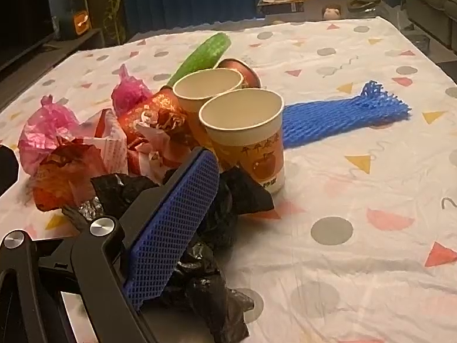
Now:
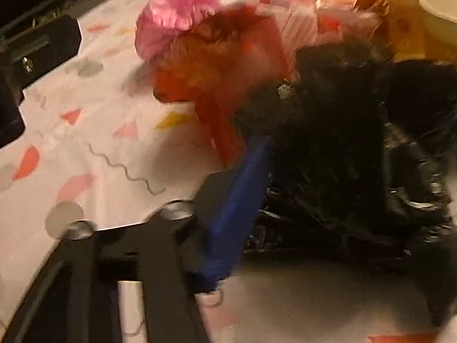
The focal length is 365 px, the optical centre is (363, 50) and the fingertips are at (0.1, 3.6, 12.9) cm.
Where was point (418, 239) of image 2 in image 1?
[190, 287]
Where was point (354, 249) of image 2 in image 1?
[165, 297]
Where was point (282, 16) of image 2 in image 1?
[101, 142]
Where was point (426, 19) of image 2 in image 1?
[204, 127]
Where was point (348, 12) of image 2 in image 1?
[151, 129]
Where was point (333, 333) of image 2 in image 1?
out of view
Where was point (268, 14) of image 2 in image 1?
[91, 143]
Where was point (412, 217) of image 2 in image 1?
[184, 273]
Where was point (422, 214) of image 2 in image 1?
[189, 270]
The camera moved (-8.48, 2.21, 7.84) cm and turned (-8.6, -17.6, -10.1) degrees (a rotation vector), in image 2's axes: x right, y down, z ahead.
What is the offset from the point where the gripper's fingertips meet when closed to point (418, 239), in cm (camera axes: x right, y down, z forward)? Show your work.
Same point in image 1: (190, 287)
Lens distortion: too large to triangulate
Depth by eye ≈ 11.2 cm
Right of the camera ≈ 1.9 cm
Down from the camera ≈ 6.5 cm
Offset = (right, down, depth) - fingertips = (1.9, 6.5, 11.2) - (0.1, 3.6, 12.9) = (1.8, 2.9, -1.7) cm
Would the fingertips close on that exact spot? no
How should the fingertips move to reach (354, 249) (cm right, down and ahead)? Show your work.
Same point in image 1: (165, 297)
Lens distortion: too large to triangulate
Depth by eye ≈ 13.6 cm
Right of the camera ≈ -0.4 cm
Down from the camera ≈ 8.3 cm
Offset = (right, down, depth) - fingertips = (-0.4, 8.3, 13.6) - (0.1, 3.6, 12.9) = (-0.5, 4.7, 0.7) cm
Would the fingertips close on that exact spot? no
